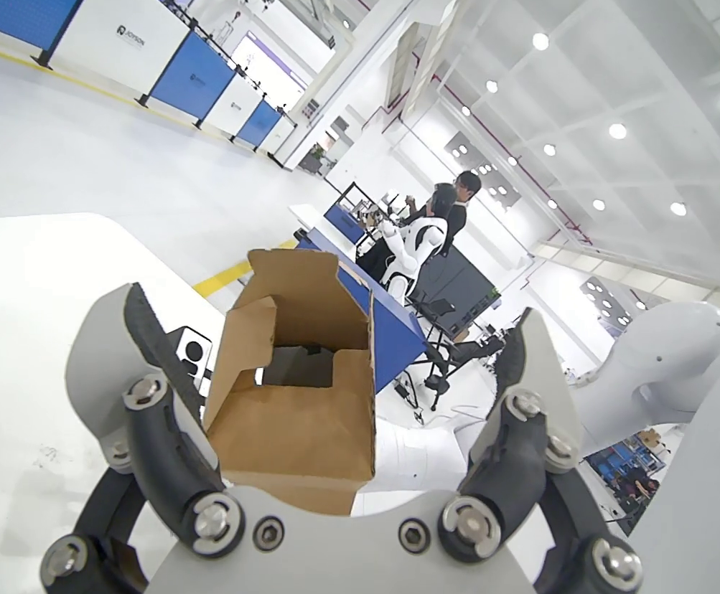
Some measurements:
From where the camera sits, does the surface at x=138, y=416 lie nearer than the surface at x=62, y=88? yes
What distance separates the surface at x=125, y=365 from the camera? 0.08m
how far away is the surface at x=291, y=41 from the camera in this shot 6.07m
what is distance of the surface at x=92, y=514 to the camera 0.07m
